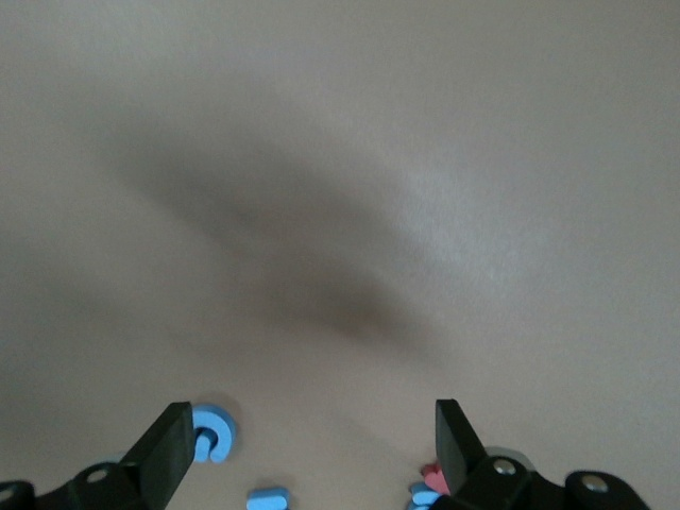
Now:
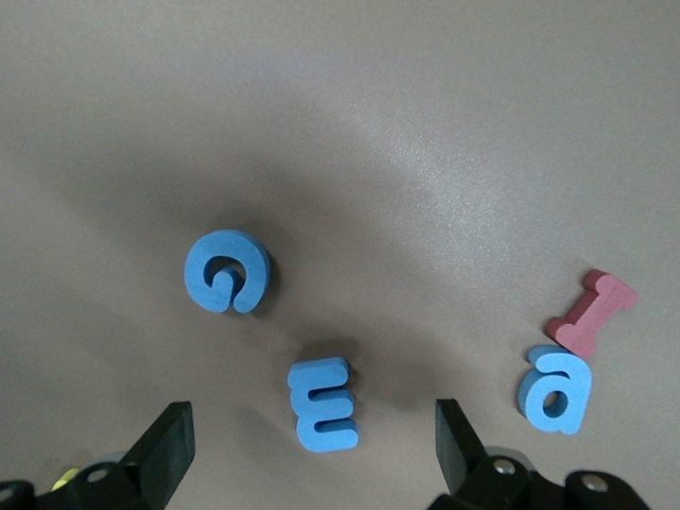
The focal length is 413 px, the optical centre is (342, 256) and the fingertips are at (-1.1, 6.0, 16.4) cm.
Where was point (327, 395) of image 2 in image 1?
out of view
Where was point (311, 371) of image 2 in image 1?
[262, 501]
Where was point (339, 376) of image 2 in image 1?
[280, 505]
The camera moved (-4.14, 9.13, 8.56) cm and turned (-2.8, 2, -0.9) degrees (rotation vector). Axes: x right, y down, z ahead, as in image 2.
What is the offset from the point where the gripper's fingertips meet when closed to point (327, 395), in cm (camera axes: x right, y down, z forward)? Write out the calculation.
Match in image 1: out of view, so can't triangulate
Depth by eye ≈ 16.5 cm
Right of the camera = (x - centre x) × depth / focal length = (327 - 342) × 16.5 / 413 = -0.6 cm
Down from the camera = (y - centre y) × depth / focal length = (395 - 256) × 16.5 / 413 = 5.6 cm
Offset = (right, down, depth) - fingertips = (-0.6, 5.6, 16.5) - (-1.1, 6.0, 16.4) = (0.5, -0.4, 0.1) cm
Between the fingers? yes
